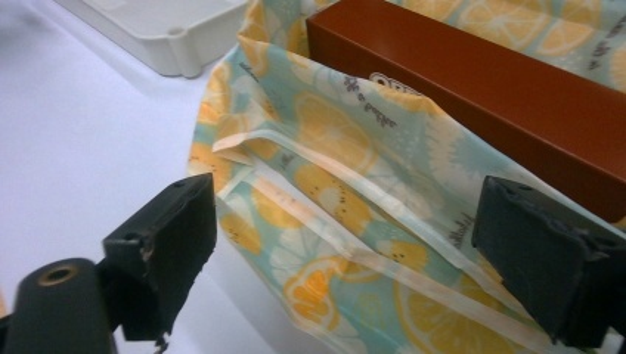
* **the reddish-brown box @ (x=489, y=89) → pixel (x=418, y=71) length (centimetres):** 3.4
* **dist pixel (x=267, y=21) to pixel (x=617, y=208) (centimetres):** 17.4
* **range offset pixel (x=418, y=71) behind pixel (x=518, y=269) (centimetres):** 8.2
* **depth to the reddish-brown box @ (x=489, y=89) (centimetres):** 14.7
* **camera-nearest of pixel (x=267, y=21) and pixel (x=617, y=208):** pixel (x=617, y=208)
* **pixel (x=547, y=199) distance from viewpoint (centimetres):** 7.7
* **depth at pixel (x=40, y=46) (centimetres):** 32.0
